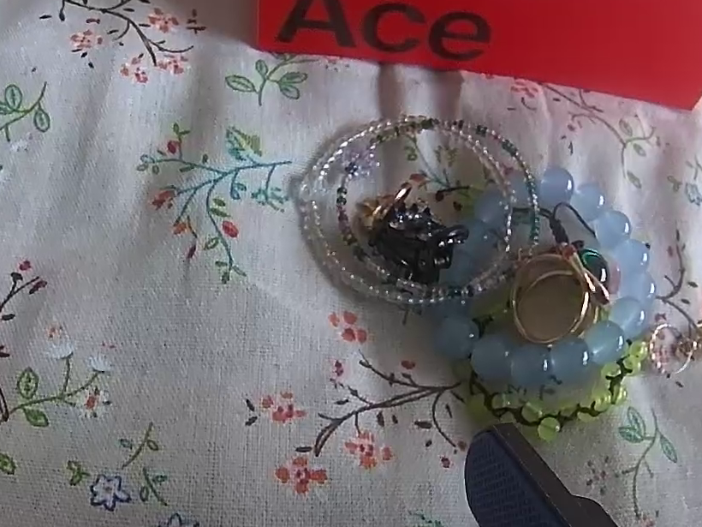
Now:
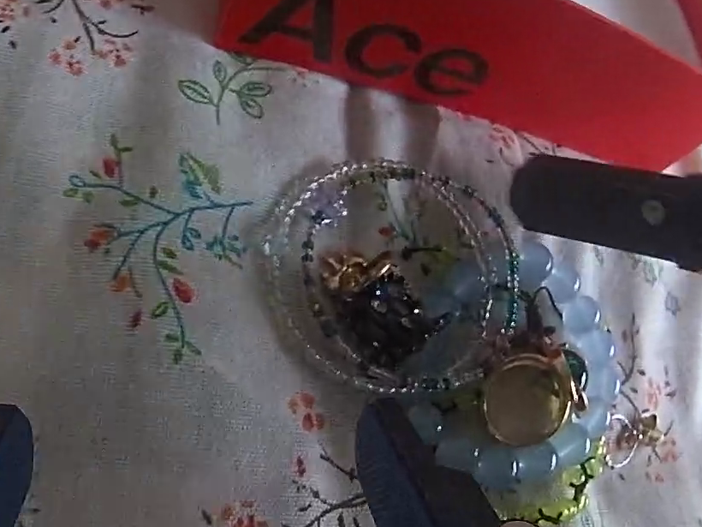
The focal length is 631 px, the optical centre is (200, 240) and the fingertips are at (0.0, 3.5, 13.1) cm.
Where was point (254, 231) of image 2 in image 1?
[294, 184]
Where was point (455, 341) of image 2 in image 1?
[483, 258]
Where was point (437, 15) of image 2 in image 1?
out of view
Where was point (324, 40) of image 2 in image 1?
[342, 27]
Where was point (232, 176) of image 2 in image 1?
[272, 142]
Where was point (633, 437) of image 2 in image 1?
[687, 345]
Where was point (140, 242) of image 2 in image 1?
[196, 196]
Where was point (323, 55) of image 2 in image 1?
[345, 41]
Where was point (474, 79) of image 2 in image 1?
[481, 37]
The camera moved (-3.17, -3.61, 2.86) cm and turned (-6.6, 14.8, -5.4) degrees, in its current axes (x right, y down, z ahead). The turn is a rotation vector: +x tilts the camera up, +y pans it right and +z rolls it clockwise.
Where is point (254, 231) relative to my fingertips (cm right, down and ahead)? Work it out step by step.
Same point in image 1: (294, 184)
Lens distortion: small
With the camera's turn undone = (294, 184) rotated by (6.6, -14.8, 5.4) degrees = (139, 111)
Parallax in y = 111 − 231 = -120 px
Pixels from centre = 111 − 240 = -129 px
Depth = (focal length × move down − pixels from centre × move ahead) ÷ parallax = (631 × (-3.61) − (-129) × 2.86) ÷ (-120) = (-2277.91 − (-368.94)) ÷ (-120) = -1908.97 ÷ (-120) = 15.9 cm
Right of the camera = (x − centre x) × depth ÷ focal length = (254 − 200) × 15.9 ÷ 631 = 1.4 cm
Down from the camera = (y − centre y) × depth ÷ focal length = (231 − 240) × 15.9 ÷ 631 = -0.2 cm
From the fingertips = (right, down, depth) − fingertips = (1.4, -0.2, 15.9) − (0.0, 3.5, 13.1) = (1.4, -3.7, 2.8) cm
Between the fingers? no
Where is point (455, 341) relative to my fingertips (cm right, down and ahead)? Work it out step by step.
Same point in image 1: (483, 258)
Lens distortion: significant, but it mostly cancels in the depth
With the camera's turn undone = (483, 258) rotated by (6.6, -14.8, 5.4) degrees = (305, 204)
Parallax in x = 305 − 455 = -150 px
Pixels from centre = 305 − 200 = 105 px
Depth = (focal length × move right − pixels from centre × move ahead) ÷ parallax = (631 × (-3.17) − 105 × 2.86) ÷ (-150) = (-2000.27 − 300.3) ÷ (-150) = -2300.57 ÷ (-150) = 15.3 cm
Right of the camera ≈ 6.6 cm
Down from the camera ≈ 2.6 cm
From the fingertips = (right, down, depth) − fingertips = (6.6, 2.6, 15.3) − (0.0, 3.5, 13.1) = (6.6, -0.9, 2.2) cm
Between the fingers? no
